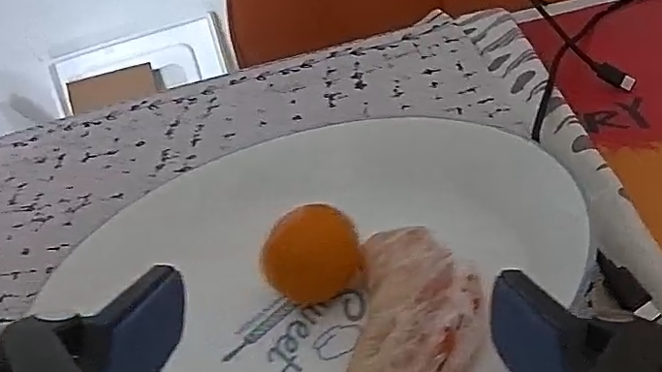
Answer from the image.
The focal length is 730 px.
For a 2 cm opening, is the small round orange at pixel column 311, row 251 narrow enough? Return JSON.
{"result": false}
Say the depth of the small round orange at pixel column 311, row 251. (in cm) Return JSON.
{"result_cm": 25.3}
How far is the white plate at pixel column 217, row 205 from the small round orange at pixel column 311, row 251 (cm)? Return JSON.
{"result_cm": 7.7}
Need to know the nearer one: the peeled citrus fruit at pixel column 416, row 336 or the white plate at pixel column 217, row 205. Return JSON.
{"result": "peeled citrus fruit"}
